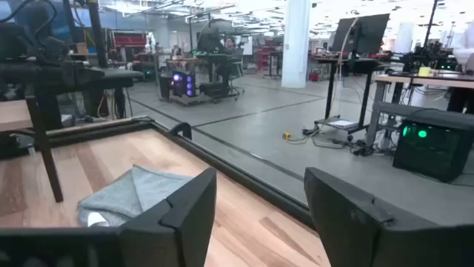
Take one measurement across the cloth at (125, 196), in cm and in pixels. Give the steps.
Actual span ≈ 16.0 cm
Opposite edges: (82, 225), (165, 171)
Span in the image = sqrt((165 - 82)^2 + (225 - 171)^2) = 99 px
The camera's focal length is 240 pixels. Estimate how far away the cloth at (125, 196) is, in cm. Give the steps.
Depth = focal length * actual span / span in the image = 240 * 16.0 / 99 = 38.8 cm
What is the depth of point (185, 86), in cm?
458.2
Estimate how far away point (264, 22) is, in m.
5.239
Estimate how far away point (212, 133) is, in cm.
323.3
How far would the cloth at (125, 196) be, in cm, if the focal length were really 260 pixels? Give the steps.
Depth = focal length * actual span / span in the image = 260 * 16.0 / 99 = 42.0 cm
